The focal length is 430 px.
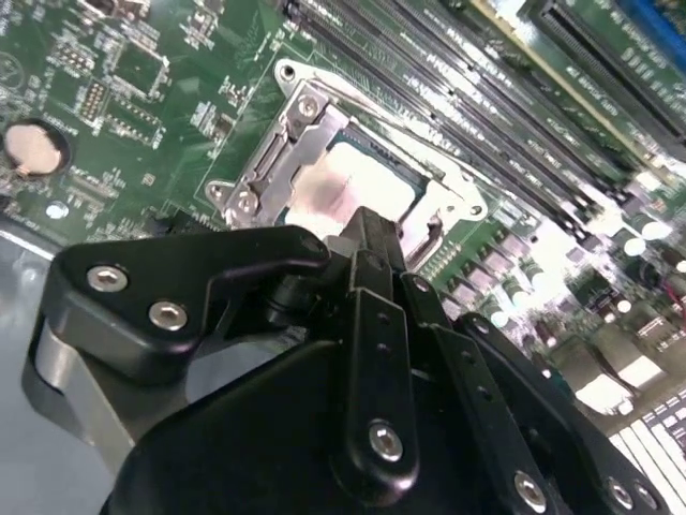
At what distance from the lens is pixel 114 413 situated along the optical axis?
2.48 inches

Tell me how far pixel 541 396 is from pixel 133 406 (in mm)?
87

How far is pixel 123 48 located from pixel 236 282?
0.381 feet

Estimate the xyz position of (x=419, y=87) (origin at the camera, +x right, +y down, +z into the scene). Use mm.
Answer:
(29, -63, 158)

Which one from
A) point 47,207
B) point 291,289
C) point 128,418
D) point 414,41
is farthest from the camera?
point 47,207

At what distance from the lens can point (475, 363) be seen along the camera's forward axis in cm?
9.3

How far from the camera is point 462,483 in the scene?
0.228 feet

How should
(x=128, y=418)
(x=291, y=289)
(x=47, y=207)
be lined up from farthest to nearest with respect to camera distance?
(x=47, y=207), (x=291, y=289), (x=128, y=418)

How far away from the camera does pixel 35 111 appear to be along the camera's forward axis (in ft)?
0.533

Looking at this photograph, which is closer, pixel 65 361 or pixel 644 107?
pixel 65 361

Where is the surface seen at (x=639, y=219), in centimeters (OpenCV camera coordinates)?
(13.1, -1.6, 18.5)

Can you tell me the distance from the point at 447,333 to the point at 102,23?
156 millimetres

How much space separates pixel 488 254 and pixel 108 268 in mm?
158

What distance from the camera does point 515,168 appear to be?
0.570 feet

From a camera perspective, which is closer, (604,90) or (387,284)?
(387,284)

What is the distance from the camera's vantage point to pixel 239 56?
0.504ft

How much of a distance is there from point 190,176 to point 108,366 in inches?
4.81

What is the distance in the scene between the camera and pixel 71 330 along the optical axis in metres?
0.067

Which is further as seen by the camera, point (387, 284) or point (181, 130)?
point (181, 130)

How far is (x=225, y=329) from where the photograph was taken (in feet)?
0.326

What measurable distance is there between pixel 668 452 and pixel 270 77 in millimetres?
227

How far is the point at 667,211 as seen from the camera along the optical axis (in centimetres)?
18.6

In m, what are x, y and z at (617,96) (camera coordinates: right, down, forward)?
(0.104, -0.060, 0.158)
